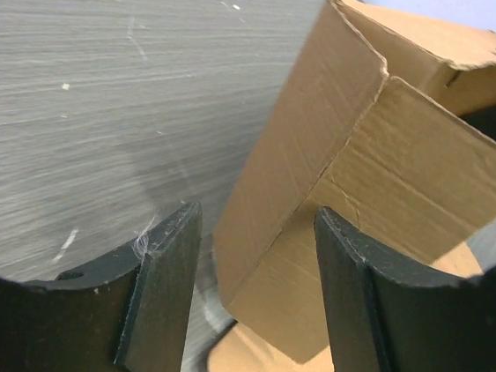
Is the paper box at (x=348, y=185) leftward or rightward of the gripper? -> right
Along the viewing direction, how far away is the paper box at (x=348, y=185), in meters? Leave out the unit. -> 0.138
